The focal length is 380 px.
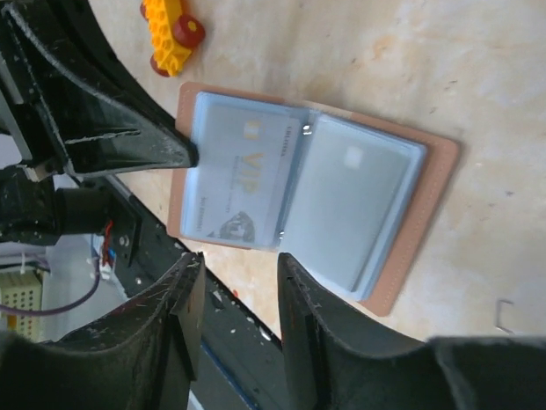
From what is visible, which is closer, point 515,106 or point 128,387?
point 128,387

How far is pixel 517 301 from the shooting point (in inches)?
6.88

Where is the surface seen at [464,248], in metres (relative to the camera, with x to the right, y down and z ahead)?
(0.093, 0.021, 0.190)

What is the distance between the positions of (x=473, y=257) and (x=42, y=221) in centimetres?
42.6

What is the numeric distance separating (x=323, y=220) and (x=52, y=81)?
17.8 cm

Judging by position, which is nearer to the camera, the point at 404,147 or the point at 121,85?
the point at 404,147

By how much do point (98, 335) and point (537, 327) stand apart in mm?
180

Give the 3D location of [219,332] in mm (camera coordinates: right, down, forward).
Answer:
(-48, 113, 336)

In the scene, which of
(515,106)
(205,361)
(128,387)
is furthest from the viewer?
(205,361)

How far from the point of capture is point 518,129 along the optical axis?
17.3 cm

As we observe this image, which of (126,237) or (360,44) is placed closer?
(360,44)

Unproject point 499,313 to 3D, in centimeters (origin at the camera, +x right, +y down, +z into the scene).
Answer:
(10.4, 5.0, 18.0)

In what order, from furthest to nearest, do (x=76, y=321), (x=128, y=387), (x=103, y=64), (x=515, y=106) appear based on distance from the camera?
(x=76, y=321)
(x=103, y=64)
(x=515, y=106)
(x=128, y=387)

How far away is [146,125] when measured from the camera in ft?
0.694

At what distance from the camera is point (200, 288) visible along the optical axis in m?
0.121

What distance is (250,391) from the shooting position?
1.005ft

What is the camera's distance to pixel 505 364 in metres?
0.034

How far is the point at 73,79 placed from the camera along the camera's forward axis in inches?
7.90

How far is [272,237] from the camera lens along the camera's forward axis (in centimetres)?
25.0

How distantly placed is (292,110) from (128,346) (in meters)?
0.176

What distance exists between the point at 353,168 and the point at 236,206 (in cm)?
7.4

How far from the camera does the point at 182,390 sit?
93mm

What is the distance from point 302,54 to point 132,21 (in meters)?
0.302
